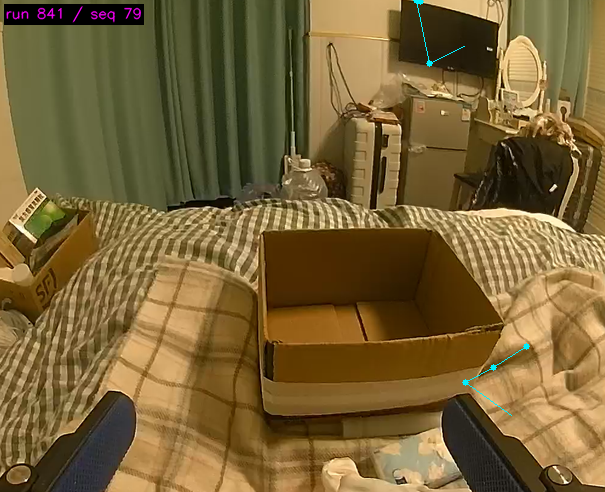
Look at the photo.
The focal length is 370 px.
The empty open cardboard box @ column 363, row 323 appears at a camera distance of 44.8 cm.
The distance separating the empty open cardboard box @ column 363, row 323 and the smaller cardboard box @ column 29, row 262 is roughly 49.9 cm.
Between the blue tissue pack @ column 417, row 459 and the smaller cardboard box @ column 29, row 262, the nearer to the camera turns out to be the blue tissue pack.
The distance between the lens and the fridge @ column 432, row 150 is 205.7 cm.
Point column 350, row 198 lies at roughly 215.5 cm from the camera.
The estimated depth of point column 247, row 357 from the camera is 36.3 cm.
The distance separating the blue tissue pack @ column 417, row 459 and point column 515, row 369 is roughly 17.3 cm.
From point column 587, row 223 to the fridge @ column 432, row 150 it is 151.2 cm.
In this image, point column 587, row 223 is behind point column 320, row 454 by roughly 200.1 cm.
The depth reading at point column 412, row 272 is 47.1 cm.
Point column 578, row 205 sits 223.2 cm from the camera.
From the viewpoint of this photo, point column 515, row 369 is 35.3 cm away.
